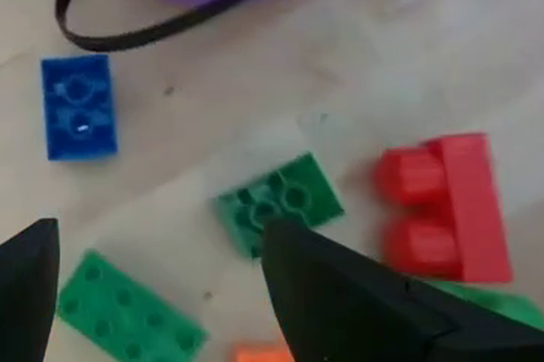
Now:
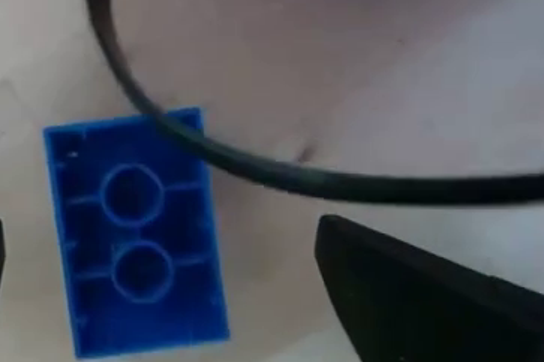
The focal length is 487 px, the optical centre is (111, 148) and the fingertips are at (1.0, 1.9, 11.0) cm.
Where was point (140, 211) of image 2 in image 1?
[81, 96]
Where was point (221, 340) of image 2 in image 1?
[112, 149]
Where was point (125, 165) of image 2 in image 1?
[75, 76]
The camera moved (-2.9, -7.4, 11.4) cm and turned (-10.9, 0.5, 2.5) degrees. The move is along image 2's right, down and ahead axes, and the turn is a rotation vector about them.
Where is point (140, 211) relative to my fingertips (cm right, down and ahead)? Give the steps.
Same point in image 1: (81, 96)
Lens distortion: small
Without the rotation = (81, 96) rotated by (10.9, -0.5, -2.5) degrees = (71, 1)
Parallax in y = 1 − 211 = -210 px
Pixels from centre = 1 − 148 = -147 px
Depth = (focal length × move down − pixels from centre × move ahead) ÷ parallax = (487 × (-7.4) − (-147) × 11.4) ÷ (-210) = (-3603.8 − (-1675.8)) ÷ (-210) = -1928 ÷ (-210) = 9.2 cm
Right of the camera = (x − centre x) × depth ÷ focal length = (140 − 111) × 9.2 ÷ 487 = 0.5 cm
Down from the camera = (y − centre y) × depth ÷ focal length = (211 − 148) × 9.2 ÷ 487 = 1.2 cm
From the fingertips = (right, down, depth) − fingertips = (0.5, 1.2, 9.2) − (1.0, 1.9, 11.0) = (-0.5, -0.7, -1.8) cm
If I closed now, would that point be between the fingertips? maybe
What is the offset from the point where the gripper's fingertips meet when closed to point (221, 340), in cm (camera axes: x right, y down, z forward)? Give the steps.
Same point in image 1: (112, 149)
Lens distortion: small
Without the rotation = (112, 149) rotated by (10.9, -0.5, -2.5) degrees = (106, 55)
Parallax in y = 55 − 340 = -285 px
Pixels from centre = 55 − 148 = -93 px
Depth = (focal length × move down − pixels from centre × move ahead) ÷ parallax = (487 × (-7.4) − (-93) × 11.4) ÷ (-285) = (-3603.8 − (-1060.2)) ÷ (-285) = -2543.6 ÷ (-285) = 8.9 cm
Right of the camera = (x − centre x) × depth ÷ focal length = (221 − 111) × 8.9 ÷ 487 = 2.0 cm
Down from the camera = (y − centre y) × depth ÷ focal length = (340 − 148) × 8.9 ÷ 487 = 3.5 cm
From the fingertips = (right, down, depth) − fingertips = (2.0, 3.5, 8.9) − (1.0, 1.9, 11.0) = (1.0, 1.6, -2.1) cm
If I closed now, would that point be between the fingertips? yes
